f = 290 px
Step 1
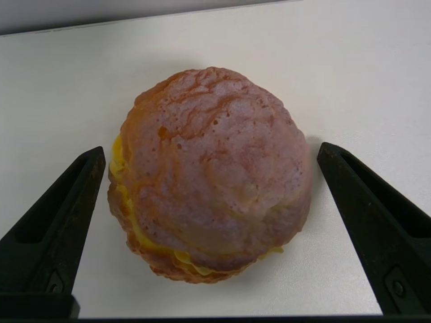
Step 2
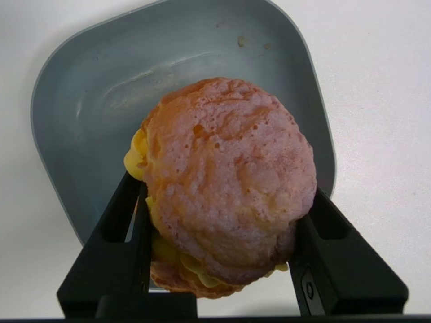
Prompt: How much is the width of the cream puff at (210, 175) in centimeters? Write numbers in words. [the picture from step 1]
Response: seven centimetres

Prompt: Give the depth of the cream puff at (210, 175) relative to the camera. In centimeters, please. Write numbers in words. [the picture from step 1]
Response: eight centimetres

